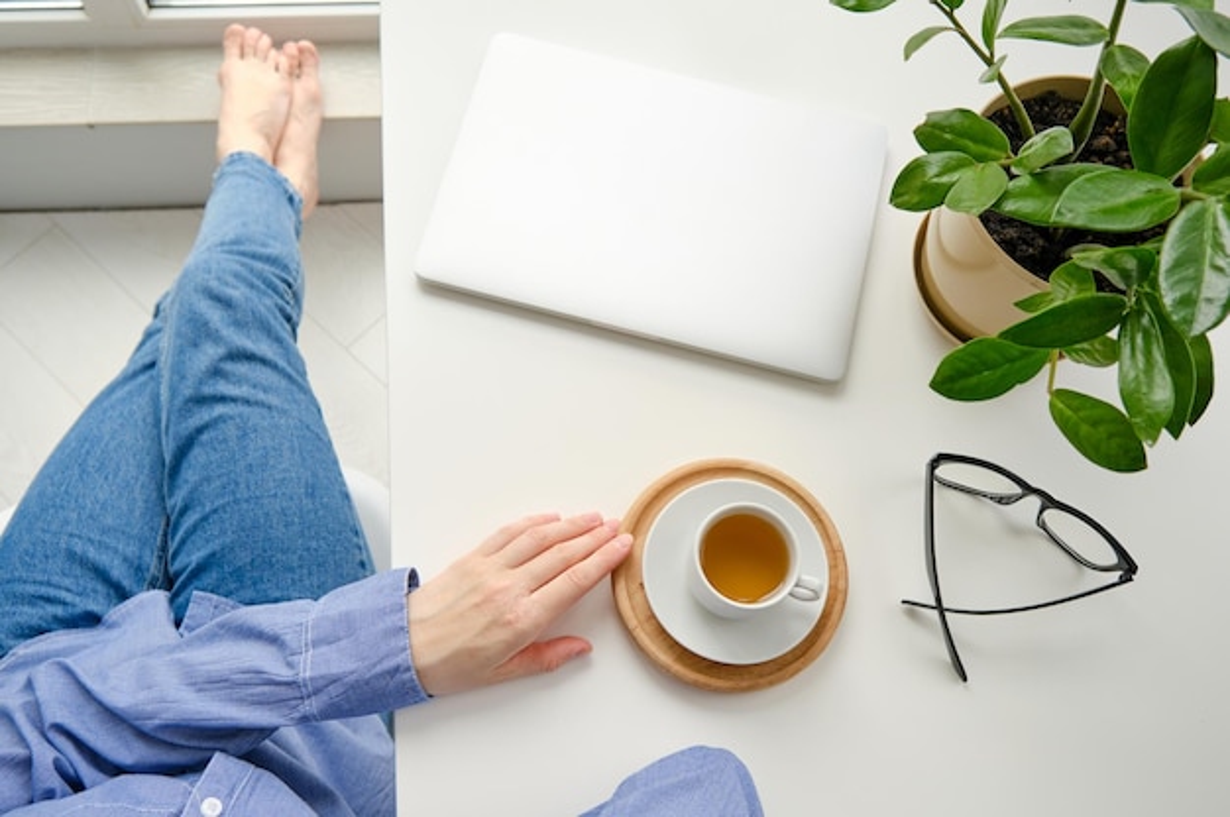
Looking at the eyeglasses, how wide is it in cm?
14.5 cm
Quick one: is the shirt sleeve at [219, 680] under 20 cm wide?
Yes
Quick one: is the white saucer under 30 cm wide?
Yes
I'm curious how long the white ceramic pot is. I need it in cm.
19.0 cm
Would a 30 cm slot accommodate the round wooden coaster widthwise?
Yes
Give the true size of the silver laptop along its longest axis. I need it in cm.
30.7 cm
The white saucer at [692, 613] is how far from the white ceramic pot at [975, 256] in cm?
30.4 cm
